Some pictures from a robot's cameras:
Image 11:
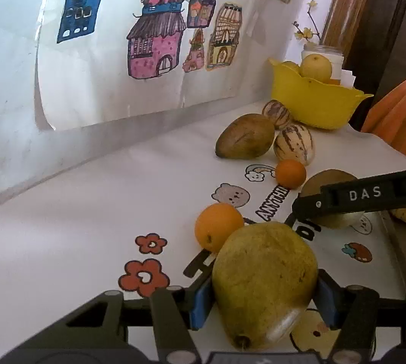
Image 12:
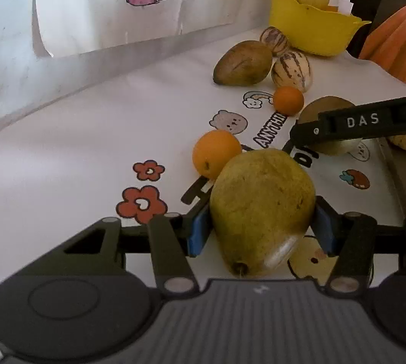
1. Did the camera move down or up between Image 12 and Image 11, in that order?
up
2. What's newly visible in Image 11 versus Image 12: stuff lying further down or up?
up
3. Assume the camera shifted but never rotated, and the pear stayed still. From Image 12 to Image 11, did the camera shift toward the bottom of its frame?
no
